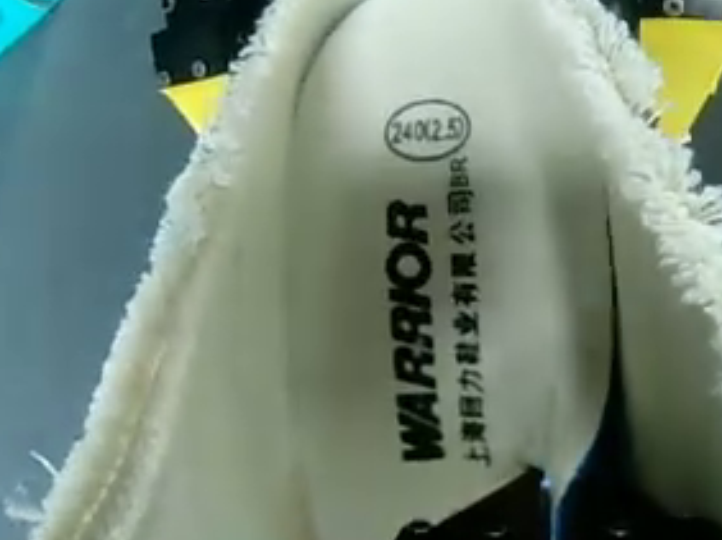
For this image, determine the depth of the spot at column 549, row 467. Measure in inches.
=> 4 inches
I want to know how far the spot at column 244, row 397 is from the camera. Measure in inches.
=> 4 inches
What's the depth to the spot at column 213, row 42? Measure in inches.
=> 4 inches
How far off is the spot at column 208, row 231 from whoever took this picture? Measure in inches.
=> 3 inches
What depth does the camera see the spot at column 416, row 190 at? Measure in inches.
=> 4 inches
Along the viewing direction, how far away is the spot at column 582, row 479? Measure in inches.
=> 4 inches
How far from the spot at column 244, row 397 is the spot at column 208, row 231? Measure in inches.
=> 1 inch
